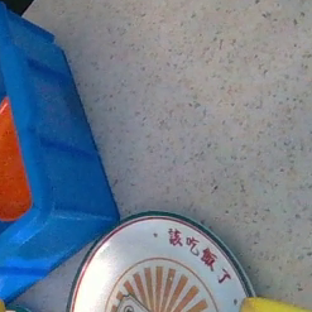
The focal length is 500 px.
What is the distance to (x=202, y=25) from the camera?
1.339ft

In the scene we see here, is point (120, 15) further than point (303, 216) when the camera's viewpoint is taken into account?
Yes

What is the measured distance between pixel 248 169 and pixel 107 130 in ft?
0.50

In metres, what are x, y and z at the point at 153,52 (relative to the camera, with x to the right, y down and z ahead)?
(-0.003, -0.092, 0.438)

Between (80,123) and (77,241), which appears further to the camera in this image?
(80,123)

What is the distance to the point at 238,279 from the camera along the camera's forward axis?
12.86 inches

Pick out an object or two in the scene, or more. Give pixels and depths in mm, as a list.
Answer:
- blue bin [43,161]: 365 mm

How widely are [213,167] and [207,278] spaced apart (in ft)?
0.26

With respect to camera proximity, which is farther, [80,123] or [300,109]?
[80,123]

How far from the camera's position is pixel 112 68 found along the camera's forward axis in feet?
1.53

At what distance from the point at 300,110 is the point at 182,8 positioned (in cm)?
15.0

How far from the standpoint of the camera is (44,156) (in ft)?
1.23

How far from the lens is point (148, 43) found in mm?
444

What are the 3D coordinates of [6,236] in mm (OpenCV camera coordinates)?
(-109, 59, 357)

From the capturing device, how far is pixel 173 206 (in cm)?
39.0

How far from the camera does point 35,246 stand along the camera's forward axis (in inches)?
15.35

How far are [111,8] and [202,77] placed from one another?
14.8cm

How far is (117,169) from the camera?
1.435 feet
